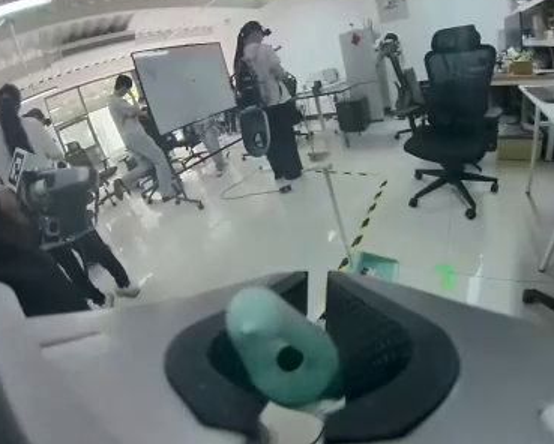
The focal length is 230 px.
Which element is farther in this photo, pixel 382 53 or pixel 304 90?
pixel 304 90

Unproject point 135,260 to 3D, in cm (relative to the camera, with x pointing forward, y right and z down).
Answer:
(204.8, -129.7, 39.3)

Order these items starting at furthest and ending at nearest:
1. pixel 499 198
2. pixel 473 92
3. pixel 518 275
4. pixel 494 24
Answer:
1. pixel 494 24
2. pixel 499 198
3. pixel 473 92
4. pixel 518 275

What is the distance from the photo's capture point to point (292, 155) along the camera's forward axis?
7.534 ft

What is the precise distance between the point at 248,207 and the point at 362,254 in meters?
1.313

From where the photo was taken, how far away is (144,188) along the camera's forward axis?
12.740ft

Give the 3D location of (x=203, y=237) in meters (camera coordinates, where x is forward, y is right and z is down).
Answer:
(2.033, -0.642, 0.148)

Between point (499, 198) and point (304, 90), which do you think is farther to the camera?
point (304, 90)

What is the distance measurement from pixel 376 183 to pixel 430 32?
2.860m

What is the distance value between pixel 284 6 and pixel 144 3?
2752mm

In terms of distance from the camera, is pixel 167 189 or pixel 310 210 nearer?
pixel 310 210

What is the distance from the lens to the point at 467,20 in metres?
1.680

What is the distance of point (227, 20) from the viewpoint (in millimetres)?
4453

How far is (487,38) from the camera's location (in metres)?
1.661

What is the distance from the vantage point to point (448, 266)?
0.995 metres

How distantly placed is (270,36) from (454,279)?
17.913ft

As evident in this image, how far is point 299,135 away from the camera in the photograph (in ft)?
12.030

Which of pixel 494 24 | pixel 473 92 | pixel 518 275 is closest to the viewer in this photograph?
pixel 518 275

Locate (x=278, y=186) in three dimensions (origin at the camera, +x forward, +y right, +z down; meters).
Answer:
(2.412, 0.011, -0.370)

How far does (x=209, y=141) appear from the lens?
3300 mm

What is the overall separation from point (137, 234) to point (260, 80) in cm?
210.7

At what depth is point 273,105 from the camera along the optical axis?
1.940 metres

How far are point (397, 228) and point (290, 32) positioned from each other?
460.2cm
